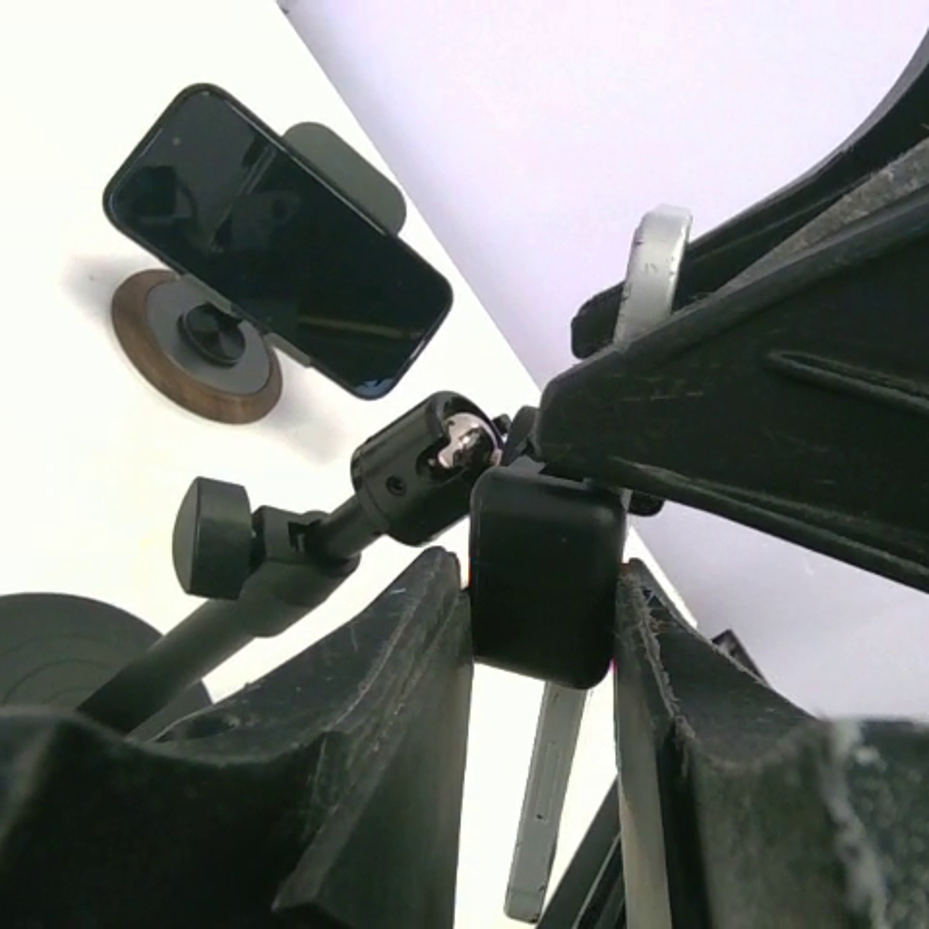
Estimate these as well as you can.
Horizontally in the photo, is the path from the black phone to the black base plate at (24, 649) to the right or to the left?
left
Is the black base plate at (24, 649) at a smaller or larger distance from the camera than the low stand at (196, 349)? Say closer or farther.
closer
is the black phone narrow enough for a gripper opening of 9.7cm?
yes
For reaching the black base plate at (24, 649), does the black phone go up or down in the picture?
down
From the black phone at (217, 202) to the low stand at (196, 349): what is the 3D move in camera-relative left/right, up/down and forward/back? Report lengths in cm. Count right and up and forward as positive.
-3.3, -5.6, 5.4
